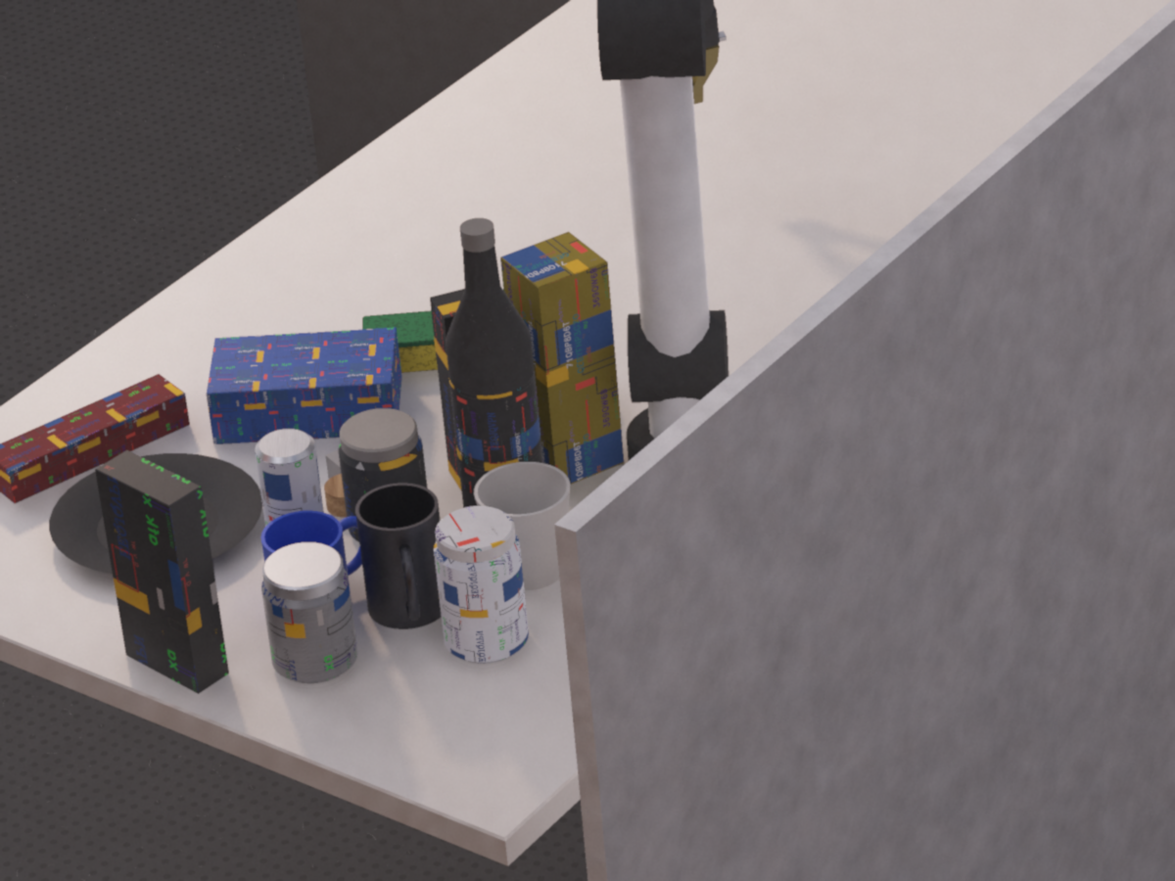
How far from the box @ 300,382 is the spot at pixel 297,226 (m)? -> 0.39
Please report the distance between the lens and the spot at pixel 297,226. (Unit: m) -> 4.25
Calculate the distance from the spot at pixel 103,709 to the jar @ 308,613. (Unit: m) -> 1.35
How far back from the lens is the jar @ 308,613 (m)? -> 3.55
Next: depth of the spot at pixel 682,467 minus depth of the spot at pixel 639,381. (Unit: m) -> -0.50
